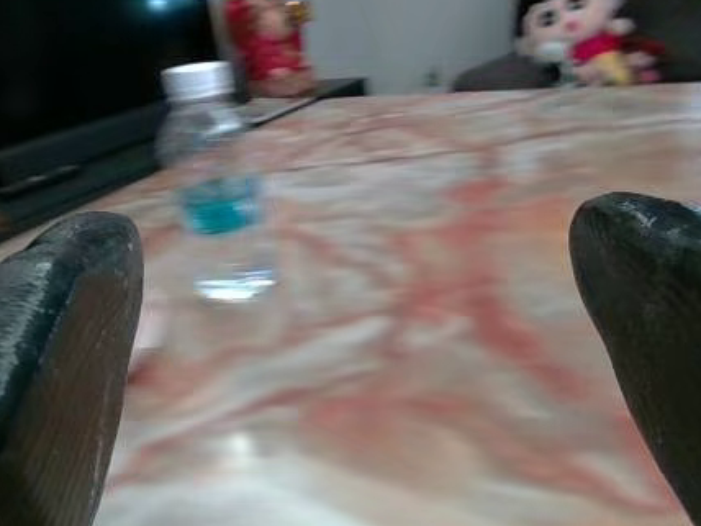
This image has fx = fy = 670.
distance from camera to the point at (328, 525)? That's 23.2 cm.
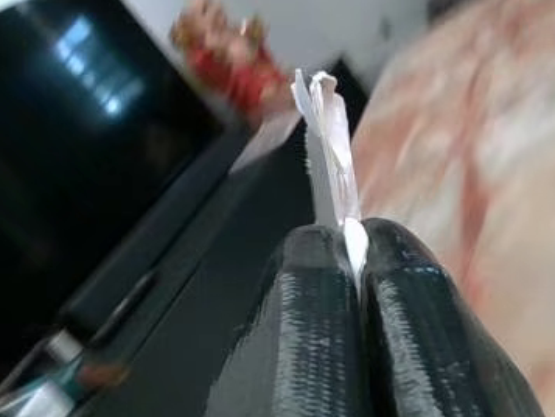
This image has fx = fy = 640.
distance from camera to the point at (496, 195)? That's 36.7 cm.
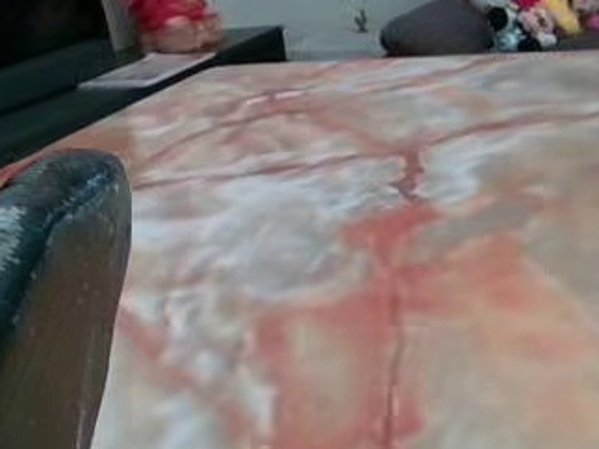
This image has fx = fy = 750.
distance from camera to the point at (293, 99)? That's 70.0 cm.
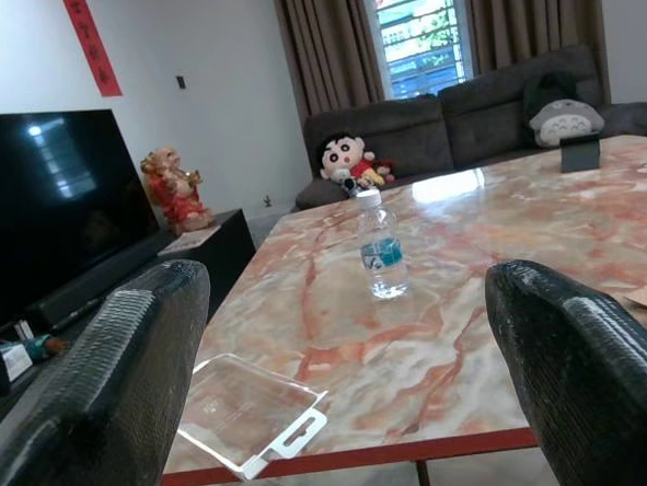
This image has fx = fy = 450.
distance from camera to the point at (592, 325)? That's 6.6 cm.
